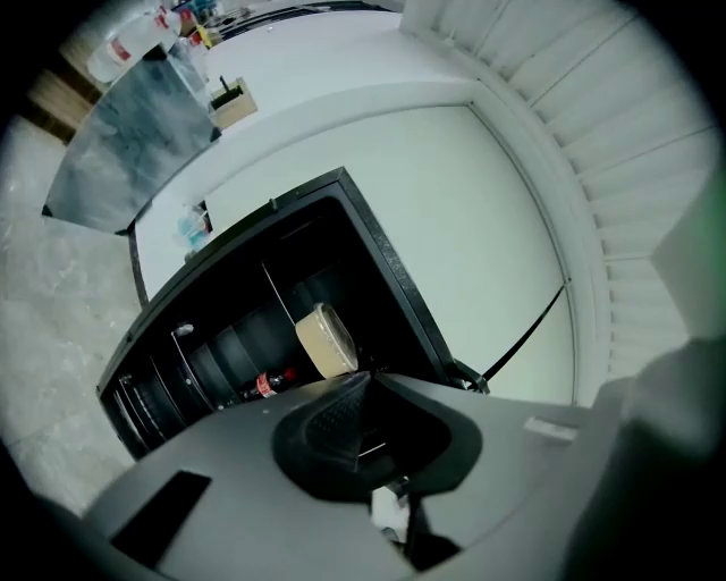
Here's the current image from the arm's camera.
Looking at this photo, is the spot at pixel (326, 351) or the spot at pixel (255, 208) farther from where the picture was taken? Answer: Probably the spot at pixel (255, 208).
If you measured from the camera, how much farther would the spot at pixel (411, 229) be than the spot at pixel (253, 346)? Answer: Close to 35.0 centimeters.
Looking at this photo, is the spot at pixel (290, 344) farther from the camera than the spot at pixel (455, 191)? True or false? Answer: false
Distance from the spot at pixel (253, 346) to the spot at pixel (326, 351)? Answer: Around 39.4 centimeters, point to point.
If I'm looking through this camera, how far away is the spot at pixel (268, 170)? Answer: About 72.2 centimeters.
